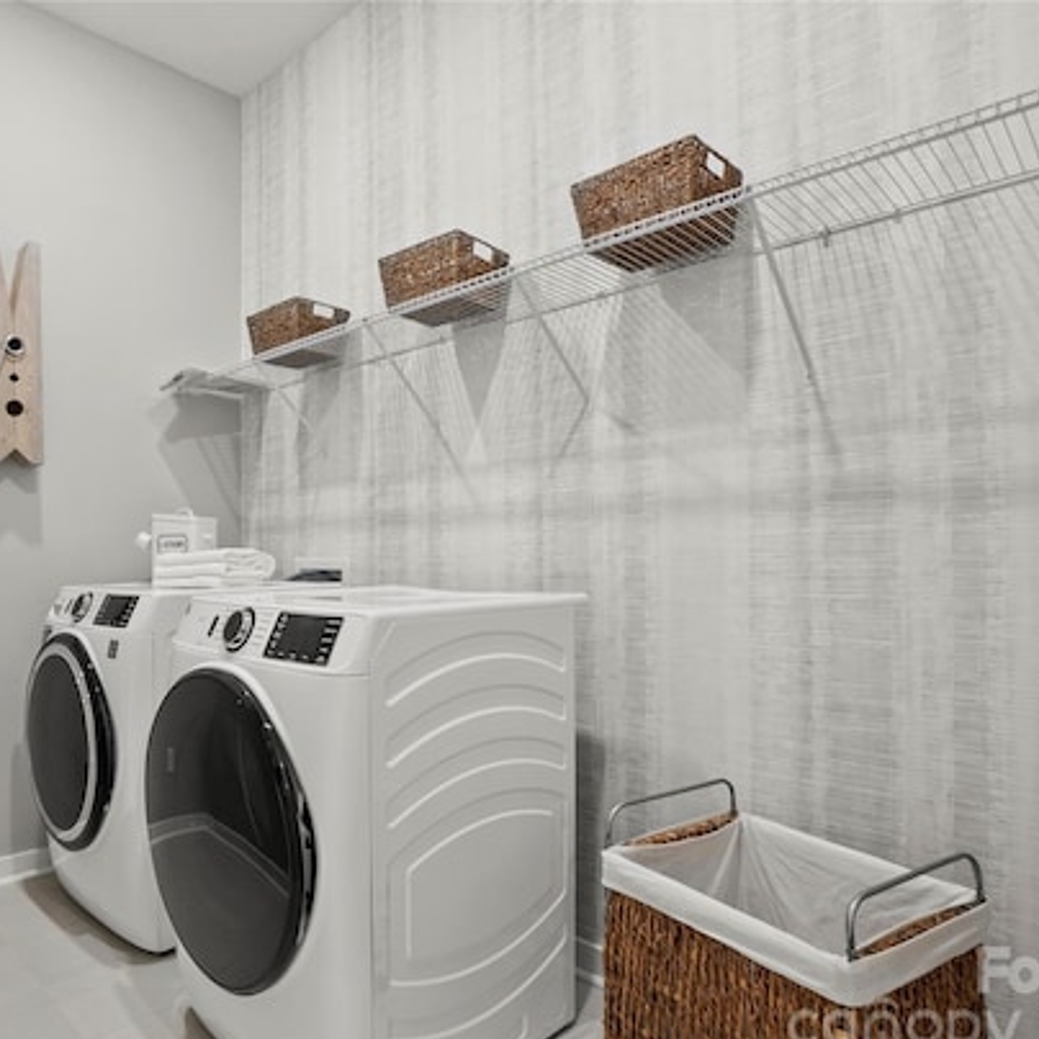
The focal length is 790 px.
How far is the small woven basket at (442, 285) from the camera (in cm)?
193.3
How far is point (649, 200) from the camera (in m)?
1.525
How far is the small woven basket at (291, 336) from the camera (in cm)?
243.4
